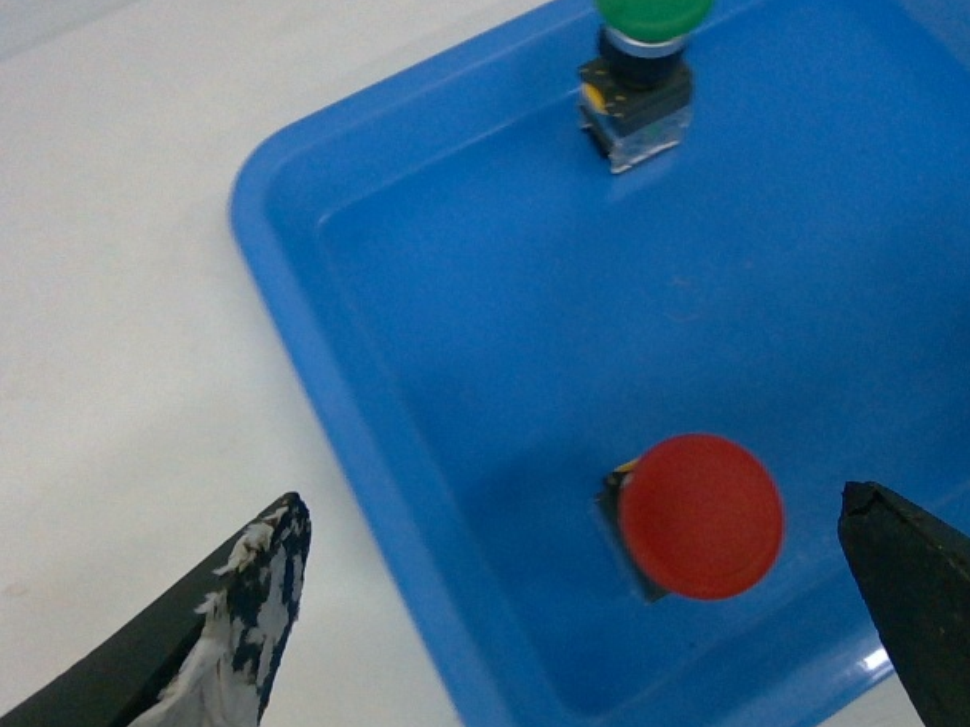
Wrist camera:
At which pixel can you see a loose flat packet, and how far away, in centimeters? I can't spot any loose flat packet.
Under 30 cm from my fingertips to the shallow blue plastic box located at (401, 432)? yes
